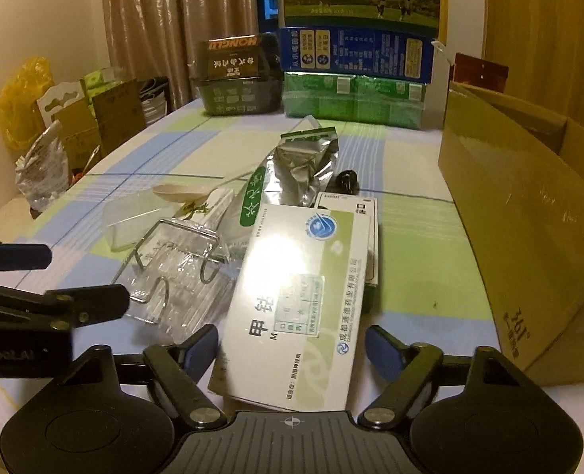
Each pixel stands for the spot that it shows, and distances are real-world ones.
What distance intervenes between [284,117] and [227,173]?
0.25m

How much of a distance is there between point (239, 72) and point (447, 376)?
0.58 metres

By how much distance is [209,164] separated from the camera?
40.5cm

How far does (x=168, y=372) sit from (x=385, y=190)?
1.020 feet

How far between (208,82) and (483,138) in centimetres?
50.5

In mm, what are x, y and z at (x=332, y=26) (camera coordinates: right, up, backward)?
(70, 370, -425)

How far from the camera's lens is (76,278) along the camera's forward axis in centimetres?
23.3

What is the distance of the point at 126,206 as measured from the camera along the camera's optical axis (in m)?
0.33

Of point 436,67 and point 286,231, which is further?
point 436,67

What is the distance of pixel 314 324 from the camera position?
0.15m

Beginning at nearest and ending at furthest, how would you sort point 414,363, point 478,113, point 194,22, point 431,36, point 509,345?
point 414,363 < point 509,345 < point 478,113 < point 431,36 < point 194,22

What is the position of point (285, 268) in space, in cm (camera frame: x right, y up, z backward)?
(-0.4, -1.7, -16.6)

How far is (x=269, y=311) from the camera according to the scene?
154 mm

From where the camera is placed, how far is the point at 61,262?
25.2 centimetres

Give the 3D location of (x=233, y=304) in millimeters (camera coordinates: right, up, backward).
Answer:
(-32, -37, -158)

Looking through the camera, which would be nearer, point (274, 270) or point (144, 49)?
point (274, 270)

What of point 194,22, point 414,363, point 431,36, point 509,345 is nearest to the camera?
point 414,363

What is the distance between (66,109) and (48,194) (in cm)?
36.7

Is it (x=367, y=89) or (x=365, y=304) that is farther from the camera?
(x=367, y=89)

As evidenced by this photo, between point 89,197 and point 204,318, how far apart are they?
1.029 ft

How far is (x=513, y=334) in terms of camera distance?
150mm

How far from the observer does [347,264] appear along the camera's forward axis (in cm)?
16.2

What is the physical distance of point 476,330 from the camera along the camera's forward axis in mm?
179
